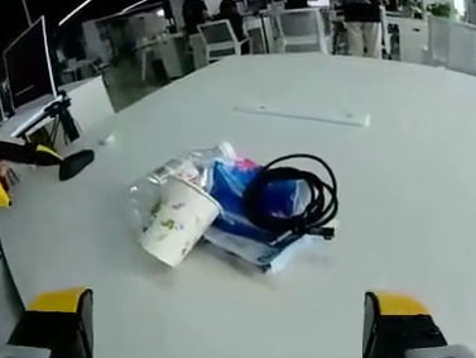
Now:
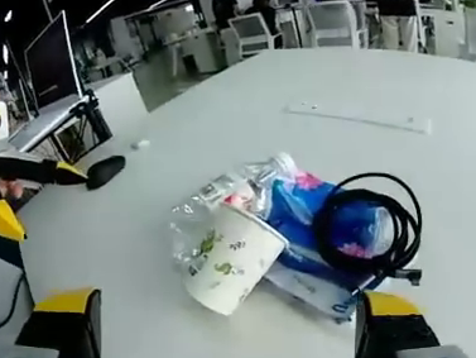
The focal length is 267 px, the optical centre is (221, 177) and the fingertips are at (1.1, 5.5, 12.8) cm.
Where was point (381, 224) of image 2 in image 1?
[301, 192]
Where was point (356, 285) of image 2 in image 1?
[275, 239]
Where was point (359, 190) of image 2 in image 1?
[284, 168]
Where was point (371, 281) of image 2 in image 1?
[287, 235]
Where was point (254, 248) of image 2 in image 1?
[193, 209]
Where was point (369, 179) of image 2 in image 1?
[294, 159]
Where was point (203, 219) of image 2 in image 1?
[155, 193]
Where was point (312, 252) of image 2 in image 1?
[243, 217]
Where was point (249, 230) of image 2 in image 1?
[188, 194]
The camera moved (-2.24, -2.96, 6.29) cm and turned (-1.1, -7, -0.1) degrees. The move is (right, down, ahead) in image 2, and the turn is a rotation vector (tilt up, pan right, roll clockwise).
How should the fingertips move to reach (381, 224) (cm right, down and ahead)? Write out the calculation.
Match in image 1: (301, 192)
Lens distortion: too large to triangulate
Depth ≈ 20.1 cm
Right of the camera ≈ 14.0 cm
Down from the camera ≈ 4.1 cm
From the fingertips = (right, down, depth) − fingertips = (14.0, 4.1, 20.1) − (1.1, 5.5, 12.8) = (12.9, -1.4, 7.3) cm
Between the fingers? no
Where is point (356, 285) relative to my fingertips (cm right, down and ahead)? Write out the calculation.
Match in image 1: (275, 239)
Lens distortion: too large to triangulate
Depth ≈ 17.2 cm
Right of the camera ≈ 10.2 cm
Down from the camera ≈ 8.2 cm
From the fingertips = (right, down, depth) − fingertips = (10.2, 8.2, 17.2) − (1.1, 5.5, 12.8) = (9.1, 2.7, 4.4) cm
Between the fingers? no
